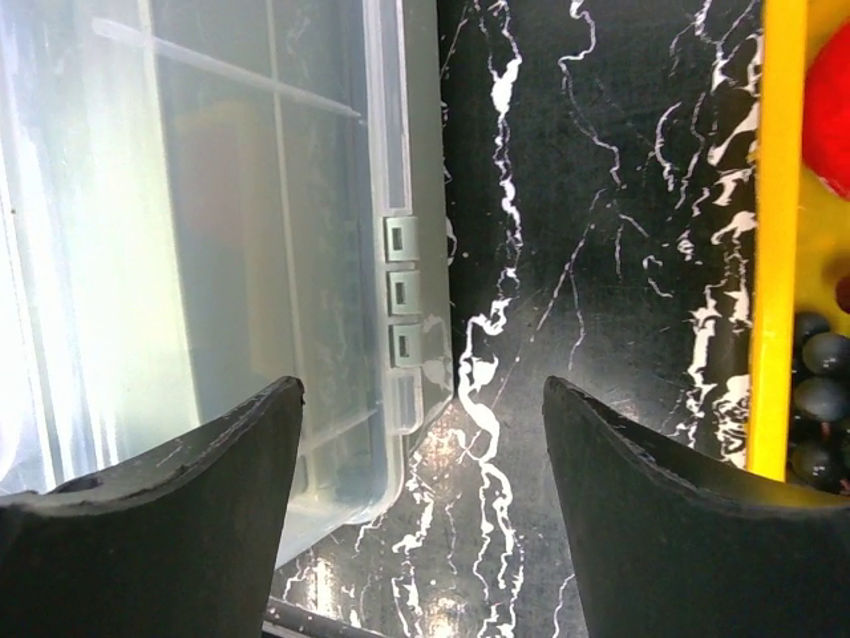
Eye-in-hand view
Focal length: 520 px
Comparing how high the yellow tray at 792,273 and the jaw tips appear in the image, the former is higher.
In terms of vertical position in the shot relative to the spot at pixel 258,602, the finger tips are further up.
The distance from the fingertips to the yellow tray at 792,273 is 0.143m.
